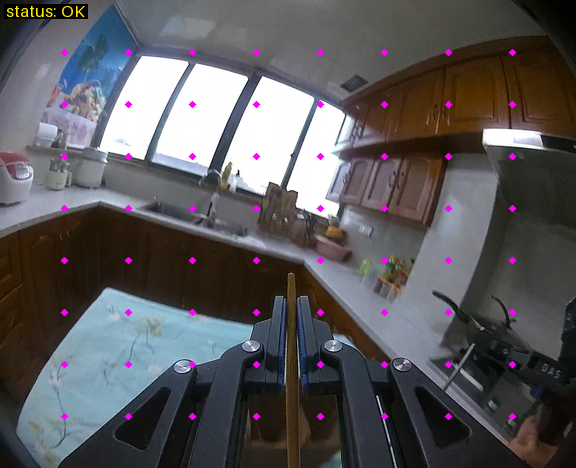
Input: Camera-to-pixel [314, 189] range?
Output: 215 cm.
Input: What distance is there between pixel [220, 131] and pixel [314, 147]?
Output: 91 cm.
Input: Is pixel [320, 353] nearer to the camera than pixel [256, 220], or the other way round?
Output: Pixel [320, 353].
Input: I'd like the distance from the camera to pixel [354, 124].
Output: 157 cm.
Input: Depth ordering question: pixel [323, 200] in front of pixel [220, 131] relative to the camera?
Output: No.
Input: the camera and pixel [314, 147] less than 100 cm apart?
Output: No.
